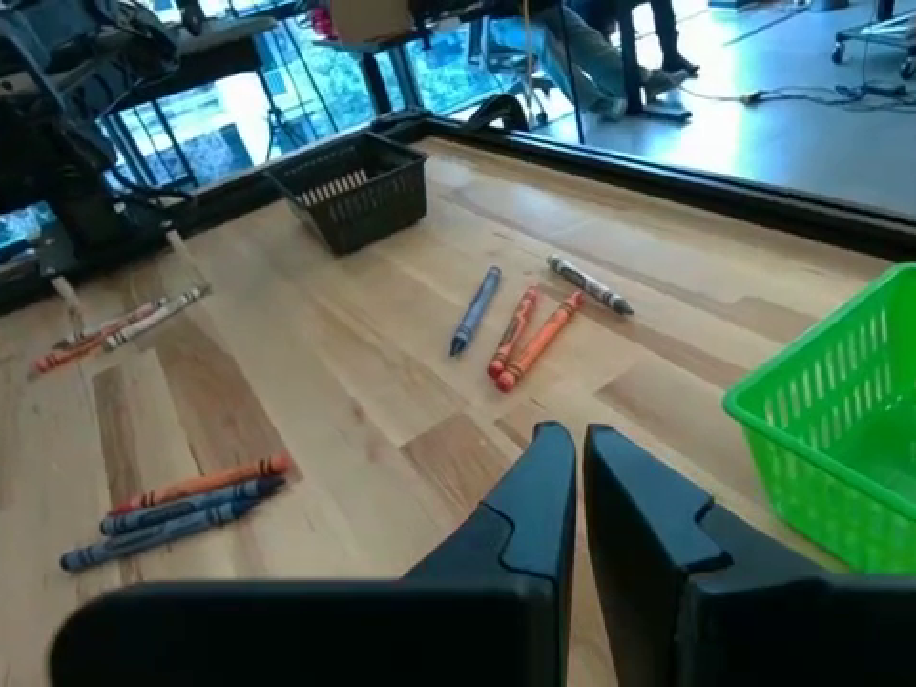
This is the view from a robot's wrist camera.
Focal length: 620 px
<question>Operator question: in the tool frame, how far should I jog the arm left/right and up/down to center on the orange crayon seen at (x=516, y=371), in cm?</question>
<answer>left by 1.5 centimetres / down by 7.4 centimetres</answer>
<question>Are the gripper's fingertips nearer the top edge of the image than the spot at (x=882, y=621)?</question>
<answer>yes</answer>
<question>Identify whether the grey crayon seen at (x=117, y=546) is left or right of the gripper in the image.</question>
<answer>left</answer>
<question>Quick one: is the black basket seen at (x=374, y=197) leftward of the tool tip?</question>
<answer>yes</answer>
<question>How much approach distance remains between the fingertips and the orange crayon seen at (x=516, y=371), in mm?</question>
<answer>around 208 millimetres</answer>
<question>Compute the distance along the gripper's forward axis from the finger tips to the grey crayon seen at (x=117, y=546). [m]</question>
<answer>around 0.141 metres</answer>
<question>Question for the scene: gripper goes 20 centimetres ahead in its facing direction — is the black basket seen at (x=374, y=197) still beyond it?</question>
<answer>yes</answer>
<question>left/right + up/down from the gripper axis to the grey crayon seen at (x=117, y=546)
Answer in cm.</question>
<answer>left by 20.3 centimetres / down by 13.6 centimetres</answer>
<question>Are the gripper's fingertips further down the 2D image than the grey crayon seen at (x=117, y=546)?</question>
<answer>no</answer>
